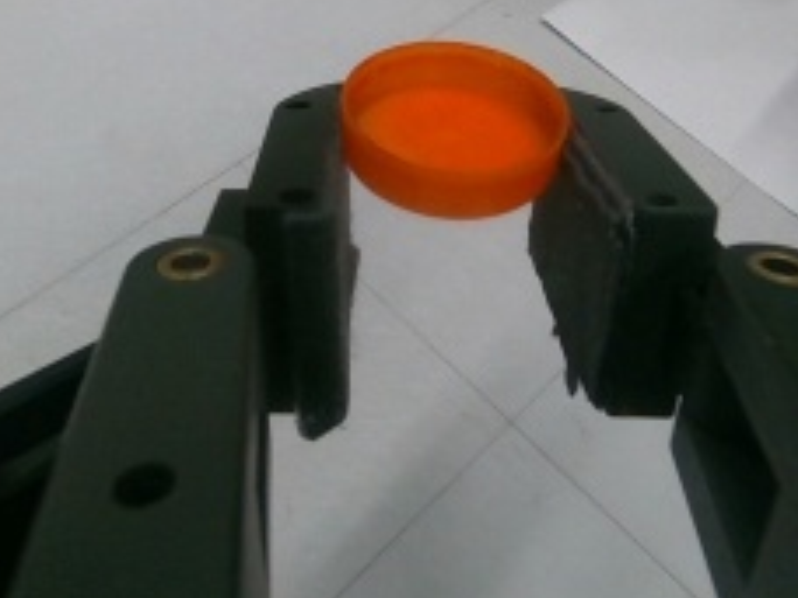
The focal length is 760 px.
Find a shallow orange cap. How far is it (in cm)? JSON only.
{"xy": [425, 82], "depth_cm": 11.3}
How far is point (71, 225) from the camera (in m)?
0.18
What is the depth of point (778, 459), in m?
0.06
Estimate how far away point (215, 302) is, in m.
0.07
